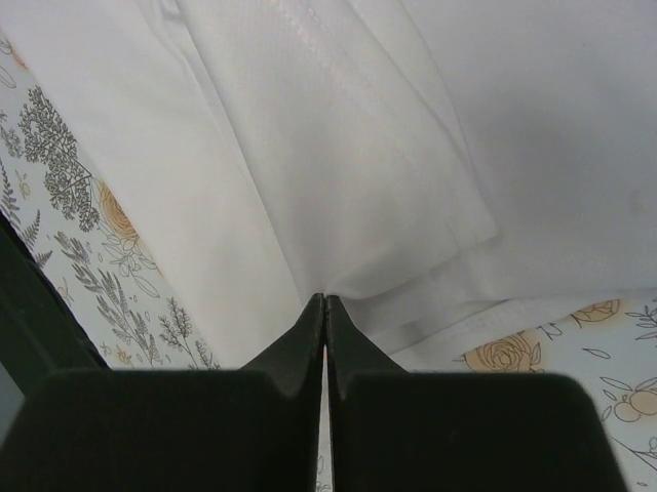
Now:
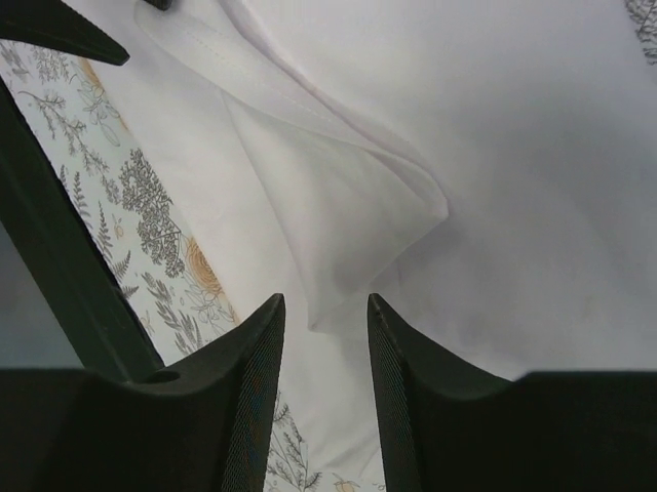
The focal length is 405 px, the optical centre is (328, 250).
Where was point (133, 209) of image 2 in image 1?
[38, 160]
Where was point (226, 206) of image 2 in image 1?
[136, 134]
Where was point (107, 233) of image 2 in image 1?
[12, 194]
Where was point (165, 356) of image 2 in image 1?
[88, 327]
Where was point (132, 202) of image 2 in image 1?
[36, 151]
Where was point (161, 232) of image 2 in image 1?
[71, 180]
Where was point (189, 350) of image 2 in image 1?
[113, 313]
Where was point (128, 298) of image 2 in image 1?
[42, 267]
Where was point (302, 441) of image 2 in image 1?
hidden
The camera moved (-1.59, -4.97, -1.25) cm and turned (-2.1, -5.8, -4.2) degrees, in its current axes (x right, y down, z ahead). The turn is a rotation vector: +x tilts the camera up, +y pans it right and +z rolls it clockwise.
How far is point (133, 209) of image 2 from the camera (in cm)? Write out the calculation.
Match in image 1: (38, 160)
Lens distortion: small
With the camera's turn undone = (38, 160) rotated by (2.1, 5.8, 4.2) degrees = (101, 132)
Disparity in y = 132 − 209 = -77 px
Pixels from centre = 132 − 250 = -118 px
Depth = (focal length × move down − pixels from centre × move ahead) / disparity = (405 × (-4.97) − (-118) × (-1.25)) / (-77) = (-2012.85 − 147.5) / (-77) = -2160.35 / (-77) = 28.1 cm
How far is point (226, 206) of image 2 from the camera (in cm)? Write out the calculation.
Match in image 1: (136, 134)
Lens distortion: small
With the camera's turn undone = (136, 134) rotated by (2.1, 5.8, 4.2) degrees = (191, 111)
Disparity in y = 111 − 206 = -95 px
Pixels from centre = 111 − 250 = -139 px
Depth = (focal length × move down − pixels from centre × move ahead) / disparity = (405 × (-4.97) − (-139) × (-1.25)) / (-95) = (-2012.85 − 173.75) / (-95) = -2186.6 / (-95) = 23.0 cm
